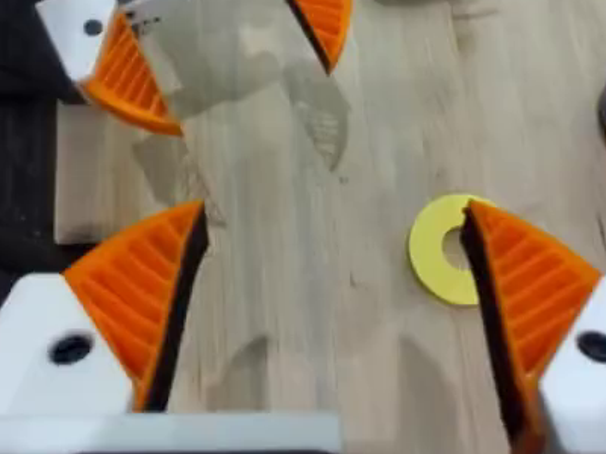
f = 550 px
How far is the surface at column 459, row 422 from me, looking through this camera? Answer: Roughly 0.416 m from the viewpoint.
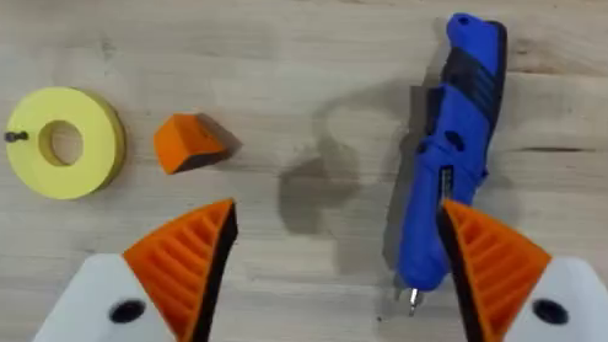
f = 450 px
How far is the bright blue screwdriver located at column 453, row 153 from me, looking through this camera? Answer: Roughly 0.317 m from the viewpoint.
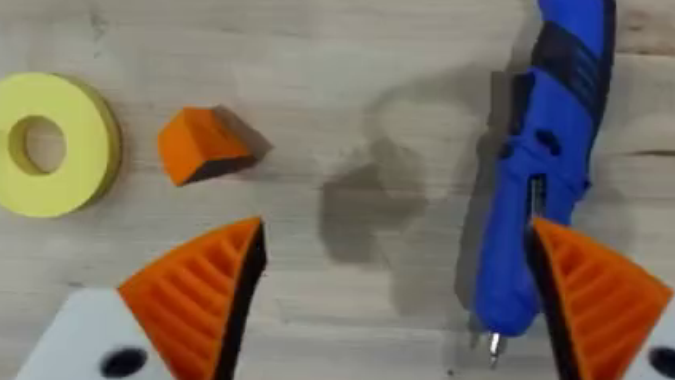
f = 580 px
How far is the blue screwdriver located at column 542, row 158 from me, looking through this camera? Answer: Roughly 0.314 m from the viewpoint.
